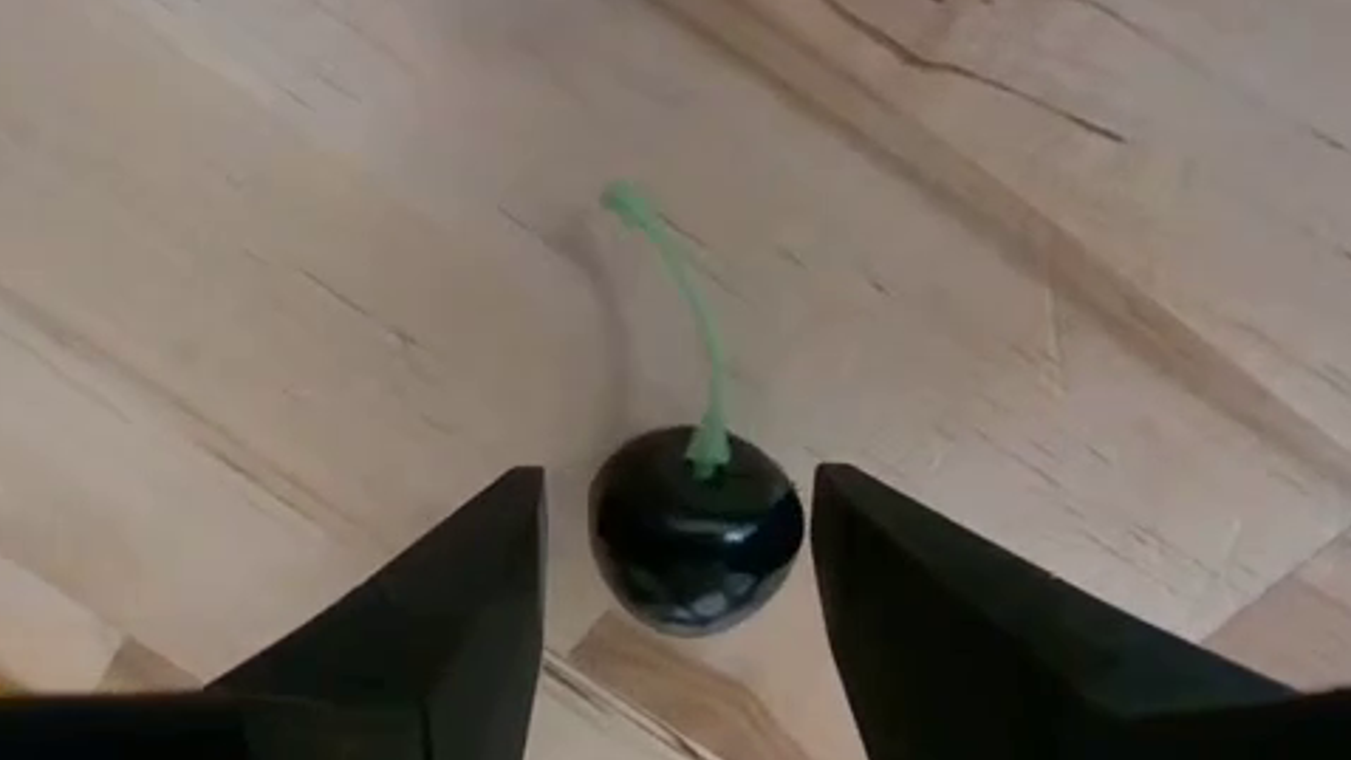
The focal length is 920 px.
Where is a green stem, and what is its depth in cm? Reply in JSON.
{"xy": [710, 444], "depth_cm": 11.0}
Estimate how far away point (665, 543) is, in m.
0.104
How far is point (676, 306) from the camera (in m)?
0.115
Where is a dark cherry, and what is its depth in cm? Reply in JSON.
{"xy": [696, 541], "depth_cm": 10.4}
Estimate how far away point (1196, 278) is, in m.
0.105
